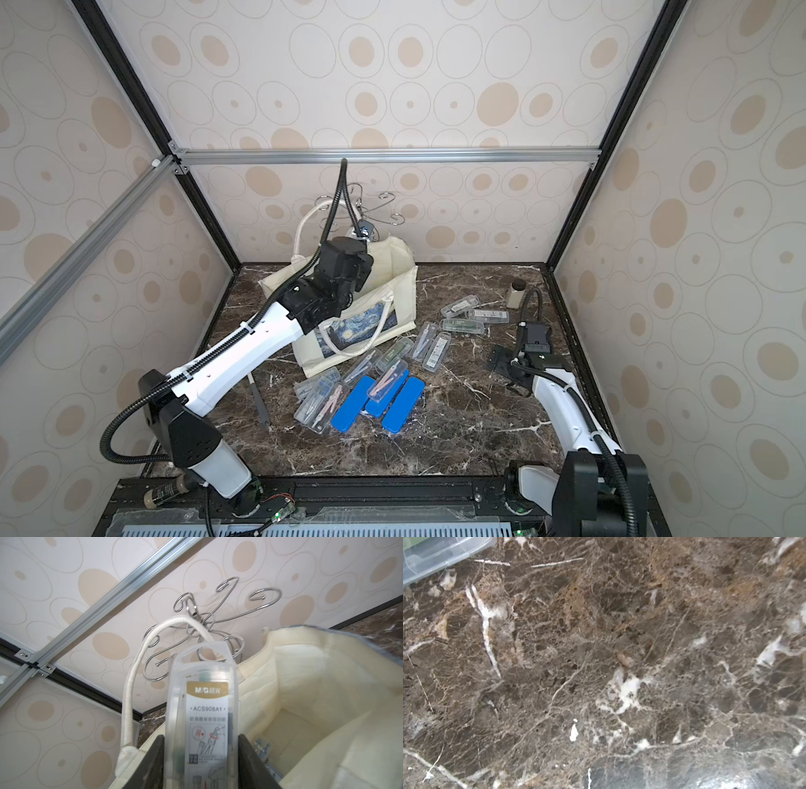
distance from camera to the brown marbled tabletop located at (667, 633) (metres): 0.17
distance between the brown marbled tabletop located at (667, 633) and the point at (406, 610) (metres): 0.21
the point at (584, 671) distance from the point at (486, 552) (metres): 0.11
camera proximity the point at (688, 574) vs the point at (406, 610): point at (688, 574)
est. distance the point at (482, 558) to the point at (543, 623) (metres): 0.07
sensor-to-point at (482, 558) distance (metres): 0.19
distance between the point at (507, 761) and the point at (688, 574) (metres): 0.18
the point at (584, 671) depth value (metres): 0.18
